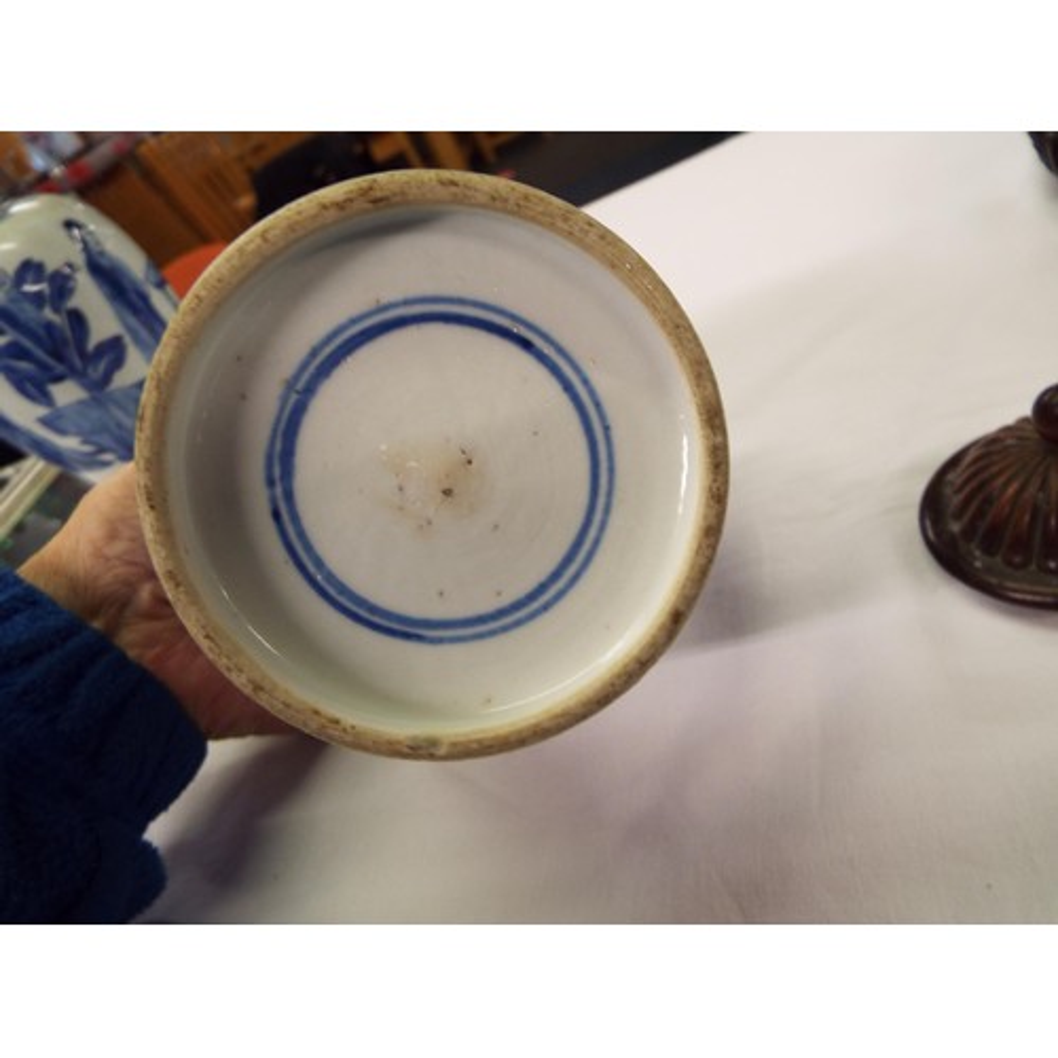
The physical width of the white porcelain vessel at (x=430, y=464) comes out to 120 mm.
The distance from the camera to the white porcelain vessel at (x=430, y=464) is 224 mm.
